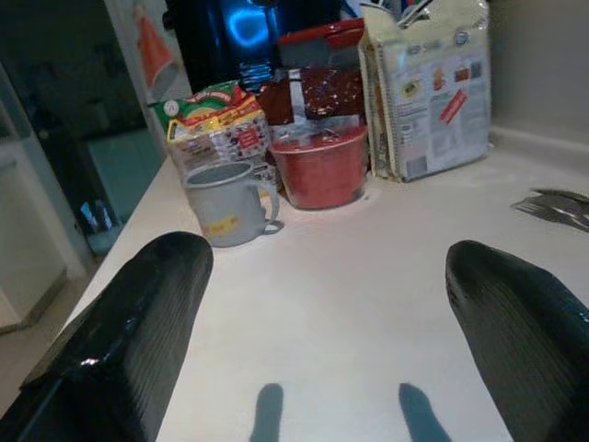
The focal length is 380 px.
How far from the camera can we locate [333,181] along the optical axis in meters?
0.457

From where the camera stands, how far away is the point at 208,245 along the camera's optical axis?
0.337 feet

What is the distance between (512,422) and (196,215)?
39.1cm

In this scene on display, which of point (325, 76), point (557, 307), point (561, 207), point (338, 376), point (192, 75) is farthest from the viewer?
point (192, 75)

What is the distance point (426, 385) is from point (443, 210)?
24.0 cm

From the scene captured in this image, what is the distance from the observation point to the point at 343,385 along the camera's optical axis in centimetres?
22.5

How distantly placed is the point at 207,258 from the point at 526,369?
76 millimetres

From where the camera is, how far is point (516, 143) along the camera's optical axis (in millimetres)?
490

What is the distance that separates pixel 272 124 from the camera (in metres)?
0.543

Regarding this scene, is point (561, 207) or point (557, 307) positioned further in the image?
point (561, 207)

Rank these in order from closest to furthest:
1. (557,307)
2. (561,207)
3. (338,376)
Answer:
(557,307)
(338,376)
(561,207)

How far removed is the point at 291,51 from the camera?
58.7cm

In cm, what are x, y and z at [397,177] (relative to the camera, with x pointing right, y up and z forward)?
(13.4, 5.7, 50.8)

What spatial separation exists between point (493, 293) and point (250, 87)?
606mm

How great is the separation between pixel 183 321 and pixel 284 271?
0.904 feet

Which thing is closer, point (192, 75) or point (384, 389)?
point (384, 389)

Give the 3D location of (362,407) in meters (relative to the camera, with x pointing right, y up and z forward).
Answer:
(0.036, -0.105, 0.209)

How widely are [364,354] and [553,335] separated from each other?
0.641ft

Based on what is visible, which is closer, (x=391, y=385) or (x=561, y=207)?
(x=391, y=385)

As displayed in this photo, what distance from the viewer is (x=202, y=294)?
103 millimetres

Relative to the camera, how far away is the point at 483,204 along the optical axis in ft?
1.323

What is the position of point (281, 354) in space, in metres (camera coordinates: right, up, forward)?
(-0.012, -0.093, 0.259)

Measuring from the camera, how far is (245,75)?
63.1 centimetres
